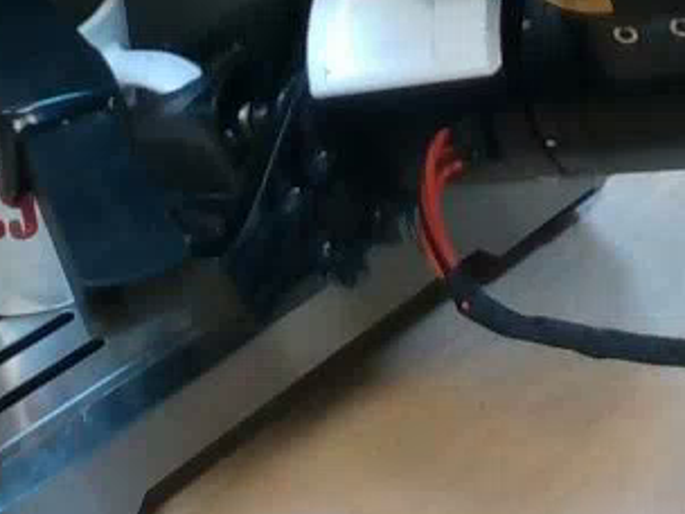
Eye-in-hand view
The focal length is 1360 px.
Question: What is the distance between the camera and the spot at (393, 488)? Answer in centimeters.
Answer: I'd estimate 44.1 cm.

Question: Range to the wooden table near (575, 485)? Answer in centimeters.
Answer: 44.1 cm or so.

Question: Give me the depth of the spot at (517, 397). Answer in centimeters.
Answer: I'd say 46.8 cm.

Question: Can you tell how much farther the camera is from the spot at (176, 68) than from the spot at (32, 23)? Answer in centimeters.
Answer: Around 9.0 cm deeper.

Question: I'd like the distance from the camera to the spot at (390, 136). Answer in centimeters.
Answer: I'd say 31.9 cm.

